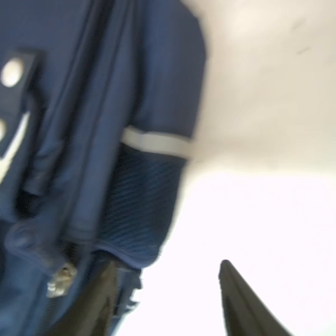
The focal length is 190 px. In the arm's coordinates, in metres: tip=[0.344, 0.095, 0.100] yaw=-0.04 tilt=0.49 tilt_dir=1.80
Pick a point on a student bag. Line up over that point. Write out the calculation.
Student bag: at (82, 116)
Going straight down, the gripper lands at: (178, 219)
Gap right in the image ≈ -0.053 m
Gap up in the image ≈ 0.077 m
Image right, in the arm's axes = (cos(yaw), sin(yaw)) = (cos(-0.04), sin(-0.04)) = (0.999, -0.040)
Image up, in the arm's axes = (-sin(yaw), cos(yaw)) = (0.040, 0.999)
Move = gap right · image right + gap up · image up = -0.053 · (0.999, -0.040) + 0.077 · (0.040, 0.999) = (-0.050, 0.079) m
Target = tip + move = (0.344, 0.095) + (-0.050, 0.079) = (0.294, 0.174) m
Distance to move = √((-0.050)² + 0.079²) = 0.093 m
Lined up to begin with (within 0.02 m)? 0.093 ≥ 0.02, so no
